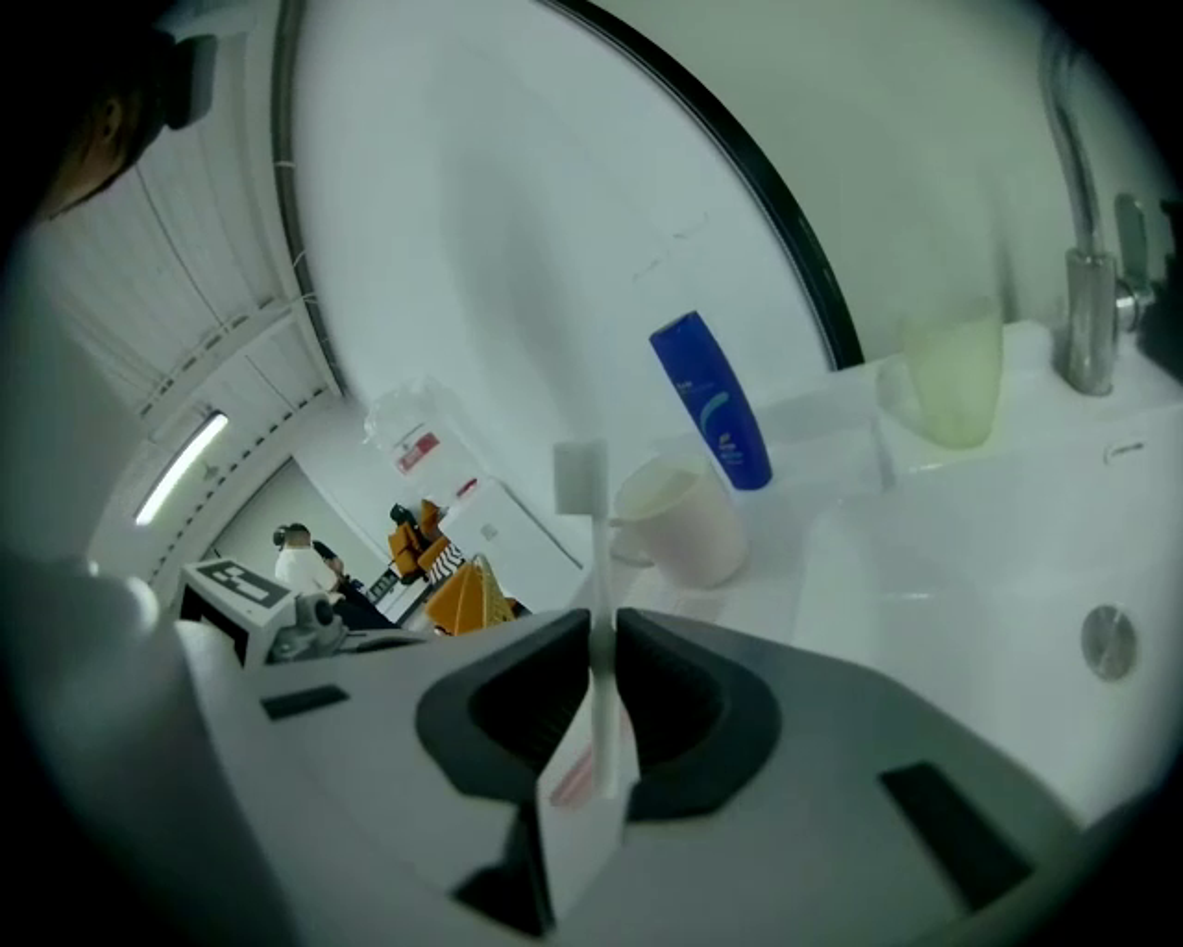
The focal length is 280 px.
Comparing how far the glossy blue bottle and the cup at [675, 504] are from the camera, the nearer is the cup.
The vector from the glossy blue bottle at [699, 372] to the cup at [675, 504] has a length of 11.5 centimetres.
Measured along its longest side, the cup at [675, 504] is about 11.7 centimetres.
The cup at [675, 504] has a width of 7.3 centimetres.
